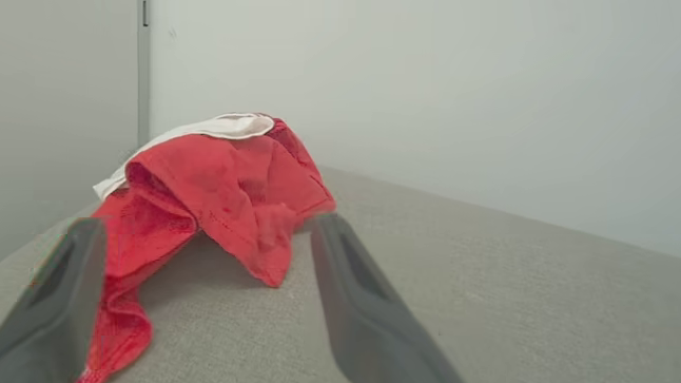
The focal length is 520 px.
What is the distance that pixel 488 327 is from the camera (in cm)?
34.7

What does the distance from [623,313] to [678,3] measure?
38.0cm

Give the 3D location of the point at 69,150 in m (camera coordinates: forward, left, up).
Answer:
(0.627, 0.356, 0.055)

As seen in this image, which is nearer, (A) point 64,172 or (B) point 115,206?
(B) point 115,206

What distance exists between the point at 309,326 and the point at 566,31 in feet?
1.59

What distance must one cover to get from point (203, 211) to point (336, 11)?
1.476 feet

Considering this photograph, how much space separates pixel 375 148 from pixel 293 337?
0.46m

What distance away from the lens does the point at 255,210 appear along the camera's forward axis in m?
0.34

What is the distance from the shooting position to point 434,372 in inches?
2.86

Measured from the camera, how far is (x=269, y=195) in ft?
1.25

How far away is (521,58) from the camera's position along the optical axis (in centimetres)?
65.0

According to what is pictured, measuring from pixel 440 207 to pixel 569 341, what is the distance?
7.06 inches

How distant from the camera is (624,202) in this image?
0.68m

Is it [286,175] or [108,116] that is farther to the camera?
[108,116]

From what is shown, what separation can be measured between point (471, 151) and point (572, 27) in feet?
0.58

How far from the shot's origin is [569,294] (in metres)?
0.40

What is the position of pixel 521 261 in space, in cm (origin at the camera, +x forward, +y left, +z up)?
(43.3, -13.7, -5.4)

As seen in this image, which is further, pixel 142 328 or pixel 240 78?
pixel 240 78

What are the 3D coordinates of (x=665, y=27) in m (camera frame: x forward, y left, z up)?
(0.609, -0.337, 0.172)

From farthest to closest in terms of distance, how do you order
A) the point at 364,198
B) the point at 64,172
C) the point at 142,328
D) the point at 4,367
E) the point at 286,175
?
1. the point at 64,172
2. the point at 364,198
3. the point at 286,175
4. the point at 142,328
5. the point at 4,367

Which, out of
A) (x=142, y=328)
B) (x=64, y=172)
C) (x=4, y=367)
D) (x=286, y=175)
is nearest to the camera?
(x=4, y=367)

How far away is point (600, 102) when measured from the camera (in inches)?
25.56

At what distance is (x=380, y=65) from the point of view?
2.261ft
